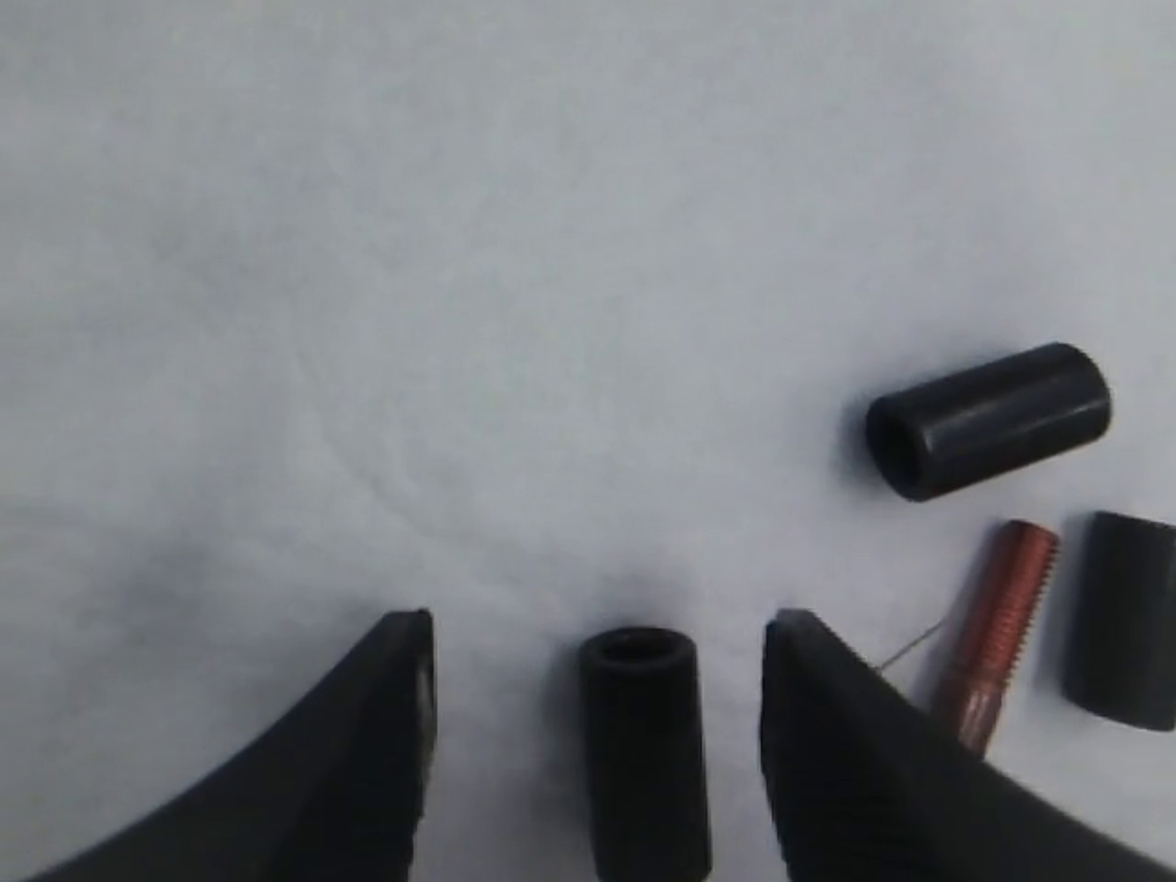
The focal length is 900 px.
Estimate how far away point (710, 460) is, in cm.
14.8
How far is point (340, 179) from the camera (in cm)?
13.0
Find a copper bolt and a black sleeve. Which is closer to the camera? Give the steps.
Copper bolt: pixel (993, 627), depth ≈ 15.2 cm
Black sleeve: pixel (644, 745), depth ≈ 12.6 cm
Depths: 12.6 < 15.2
Closer to the camera: black sleeve
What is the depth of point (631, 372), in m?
0.143
